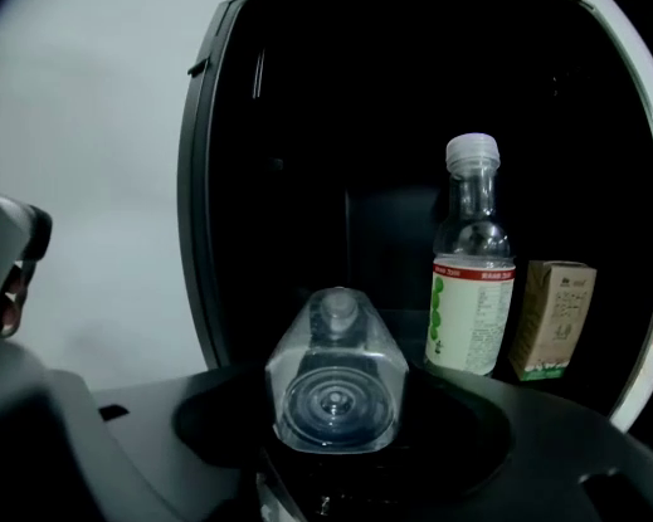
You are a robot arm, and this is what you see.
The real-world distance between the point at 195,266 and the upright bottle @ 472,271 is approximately 178 millimeters.
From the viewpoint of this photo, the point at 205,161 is 100 millimeters away.
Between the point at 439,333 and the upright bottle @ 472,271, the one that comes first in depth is the upright bottle @ 472,271.
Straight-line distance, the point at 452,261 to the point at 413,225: 220 millimeters.
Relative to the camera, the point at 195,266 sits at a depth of 111 millimeters.
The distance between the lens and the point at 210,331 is 115 millimeters.
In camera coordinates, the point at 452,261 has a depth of 115 millimeters.
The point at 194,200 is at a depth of 106 millimeters.
